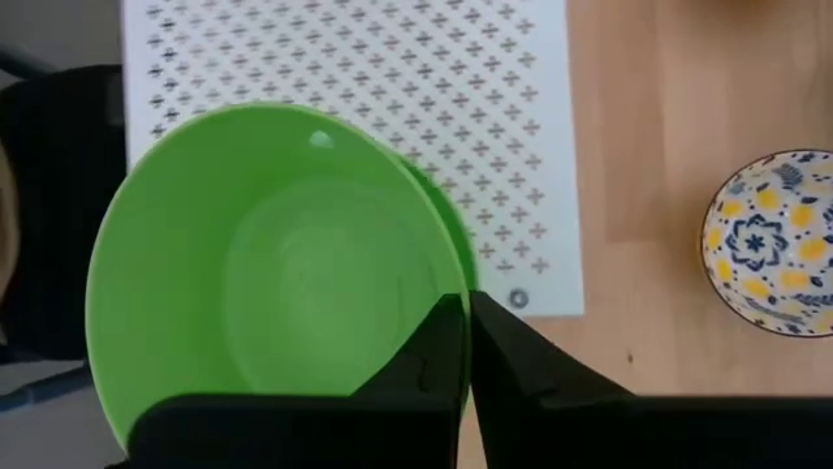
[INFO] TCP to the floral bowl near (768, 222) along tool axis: 199 millimetres.
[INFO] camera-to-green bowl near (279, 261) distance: 153 millimetres.
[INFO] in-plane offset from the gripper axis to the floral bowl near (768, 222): Right: 251 millimetres and down: 44 millimetres.
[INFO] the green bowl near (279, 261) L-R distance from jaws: Left: 61 millimetres.
